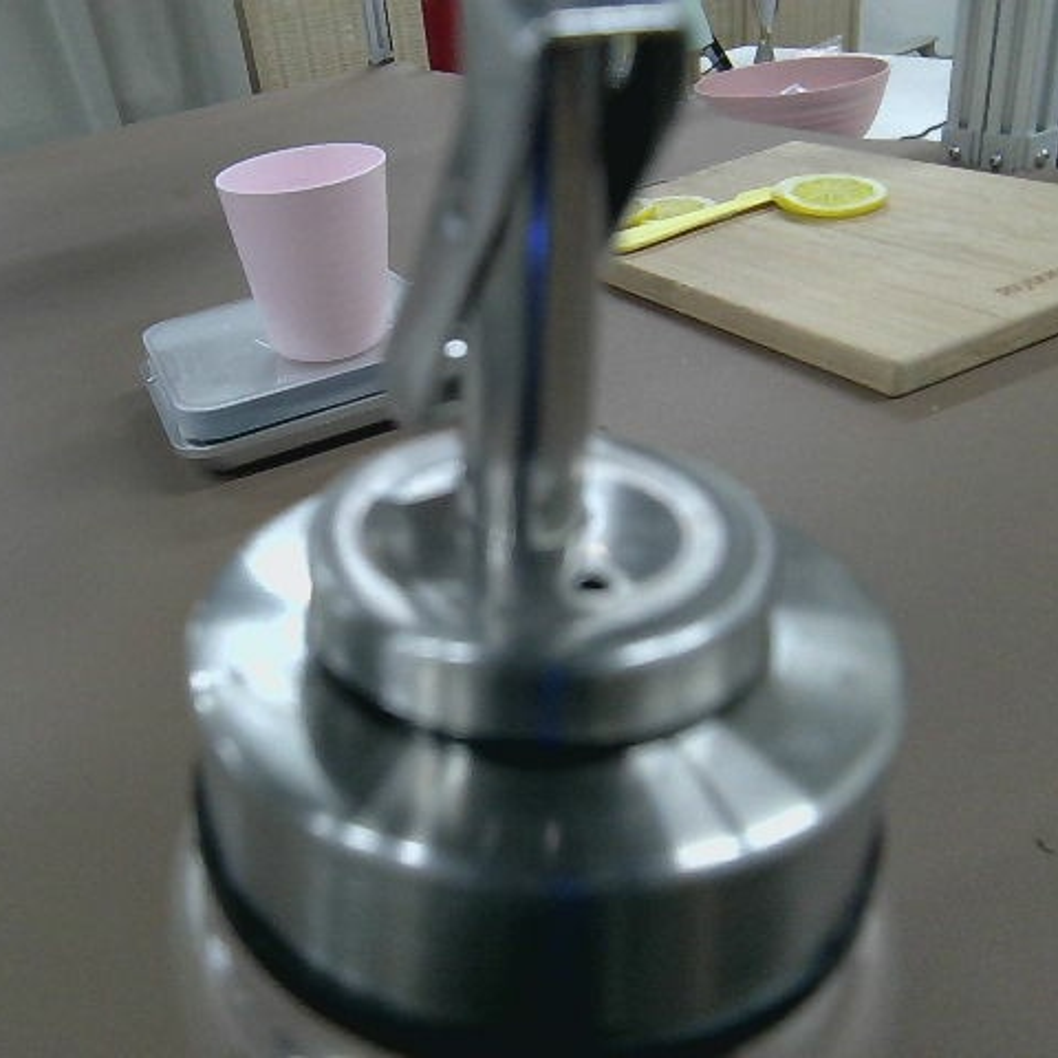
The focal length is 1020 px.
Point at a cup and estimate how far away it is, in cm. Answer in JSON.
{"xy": [305, 208], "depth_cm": 42.3}
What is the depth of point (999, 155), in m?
0.650
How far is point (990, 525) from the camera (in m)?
0.349
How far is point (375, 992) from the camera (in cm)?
16.3
